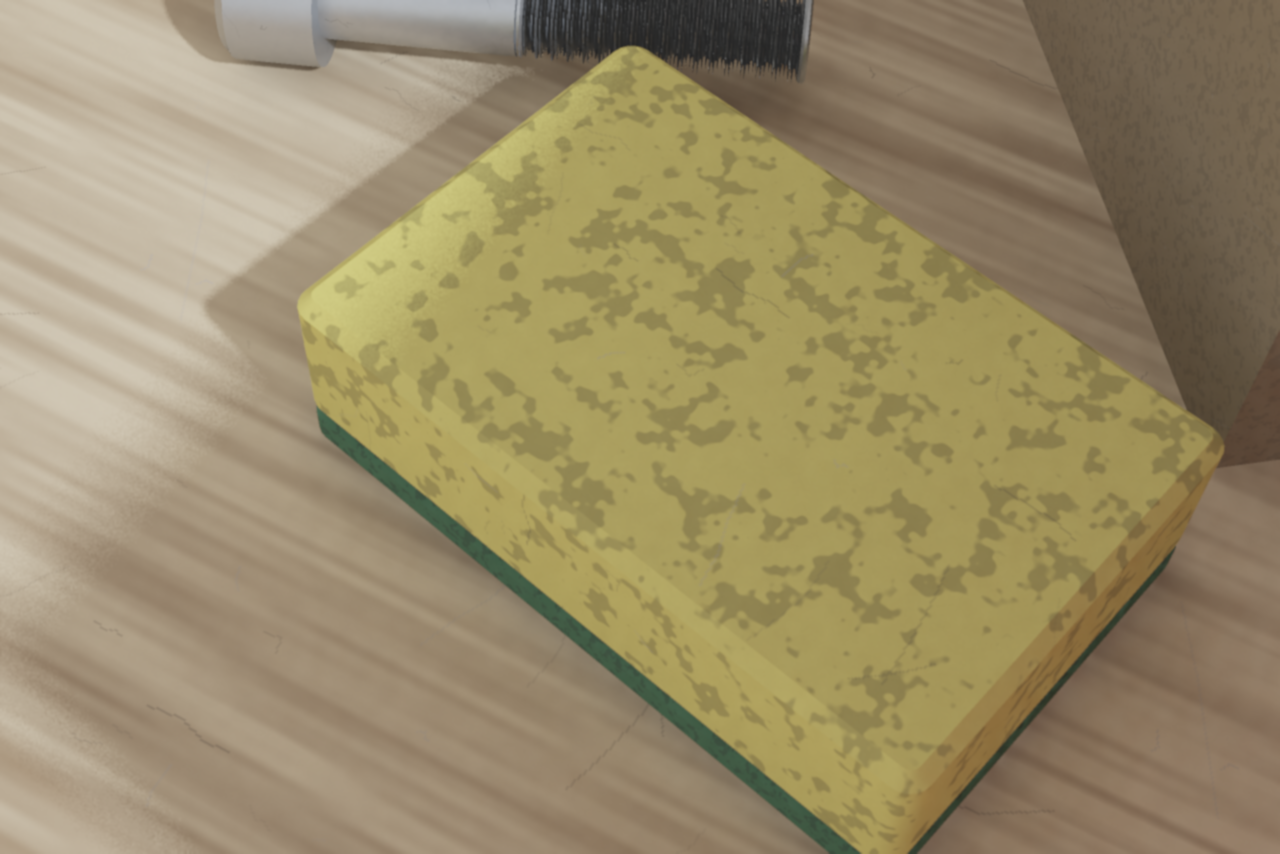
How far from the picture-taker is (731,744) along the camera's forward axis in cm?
24.9

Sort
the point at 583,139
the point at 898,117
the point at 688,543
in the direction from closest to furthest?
the point at 688,543 → the point at 583,139 → the point at 898,117

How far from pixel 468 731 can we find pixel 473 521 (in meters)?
0.028

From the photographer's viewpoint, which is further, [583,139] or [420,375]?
[583,139]

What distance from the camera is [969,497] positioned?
0.803 feet

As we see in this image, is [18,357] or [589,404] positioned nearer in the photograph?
[589,404]

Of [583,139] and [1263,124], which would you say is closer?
[1263,124]

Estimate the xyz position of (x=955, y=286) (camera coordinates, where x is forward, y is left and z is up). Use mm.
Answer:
(264, -42, 19)

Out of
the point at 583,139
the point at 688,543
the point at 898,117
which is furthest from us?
the point at 898,117

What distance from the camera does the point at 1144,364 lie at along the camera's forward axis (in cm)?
29.6

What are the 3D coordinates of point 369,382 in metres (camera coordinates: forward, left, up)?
(0.258, 0.035, 0.006)

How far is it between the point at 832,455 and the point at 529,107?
102 millimetres

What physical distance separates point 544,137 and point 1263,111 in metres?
0.097

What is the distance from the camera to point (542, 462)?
24.6 cm

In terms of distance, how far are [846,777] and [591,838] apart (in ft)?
0.124

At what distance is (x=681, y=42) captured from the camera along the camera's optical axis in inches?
12.33

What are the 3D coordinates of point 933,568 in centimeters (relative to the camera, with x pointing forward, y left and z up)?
(23.9, -3.6, -1.7)

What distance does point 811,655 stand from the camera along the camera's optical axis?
232mm

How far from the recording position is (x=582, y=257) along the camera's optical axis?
0.265m

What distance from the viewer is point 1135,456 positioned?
249 millimetres

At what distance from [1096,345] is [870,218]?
0.049m

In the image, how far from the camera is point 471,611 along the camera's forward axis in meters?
0.269

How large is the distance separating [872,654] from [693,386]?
43 millimetres
